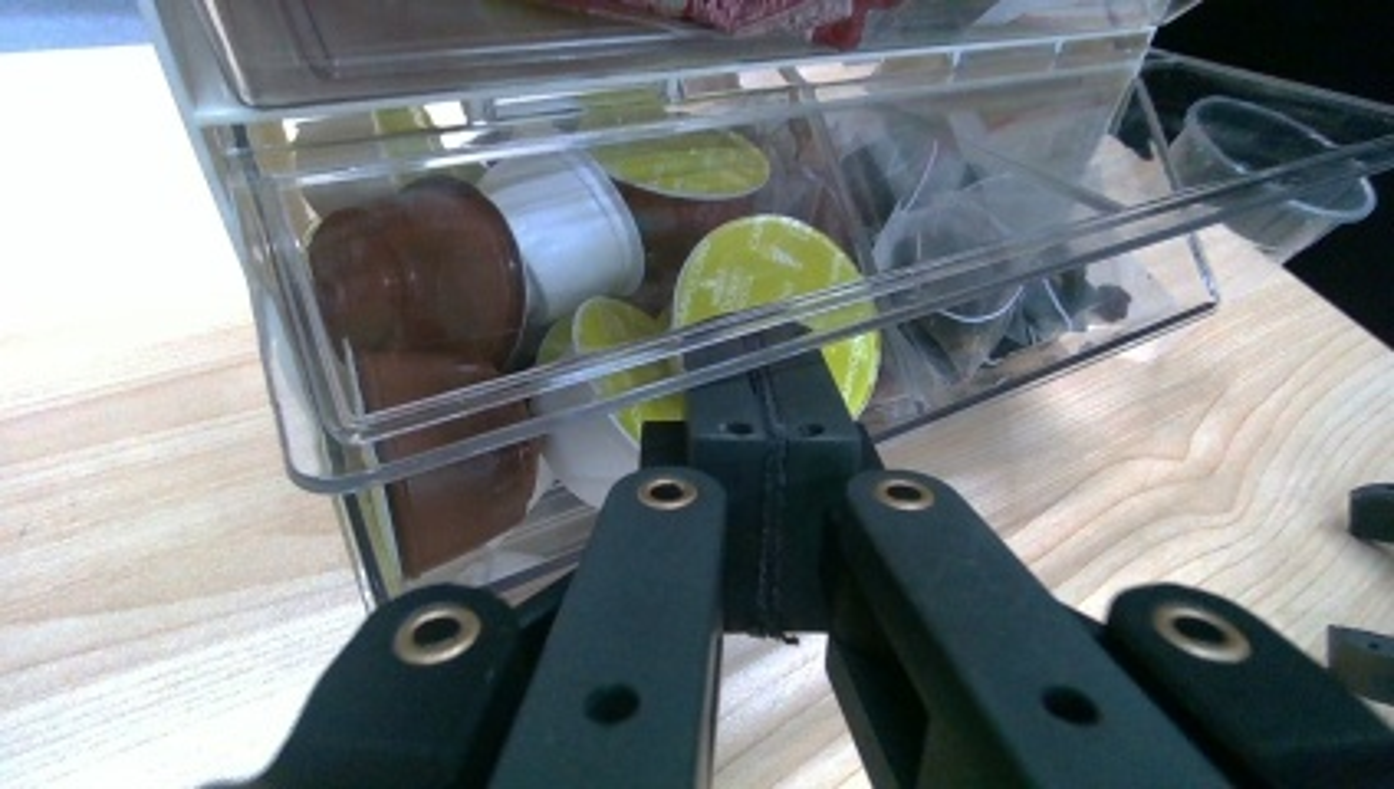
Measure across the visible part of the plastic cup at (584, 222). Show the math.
True span ≈ 2.8 cm
Edges: (521, 244), (627, 208)
Span in the image = √((627 - 521)² + (244 - 208)²) = 112 px
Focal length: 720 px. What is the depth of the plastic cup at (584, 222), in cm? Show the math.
Distance = focal length × true span / span in the image = 720 × 2.8 / 112 = 18.0 cm
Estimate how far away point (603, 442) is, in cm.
14.8
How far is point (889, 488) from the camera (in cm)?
8.0
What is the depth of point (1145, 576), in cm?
25.4
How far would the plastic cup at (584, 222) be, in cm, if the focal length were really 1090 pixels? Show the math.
Distance = focal length × true span / span in the image = 1090 × 2.8 / 112 = 27.2 cm
